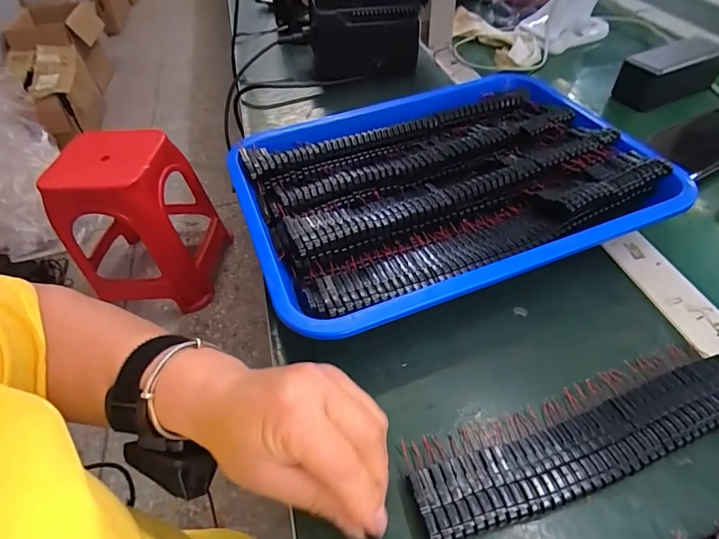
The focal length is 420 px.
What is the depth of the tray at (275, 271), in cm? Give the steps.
Opposite edges: (273, 310), (683, 171)
Real span ≈ 40.1 cm
Apparent span = sqrt((683 - 273)^2 + (310 - 171)^2) = 433 px
Distance = focal length * real span / apparent span = 420 * 40.1 / 433 = 38.9 cm
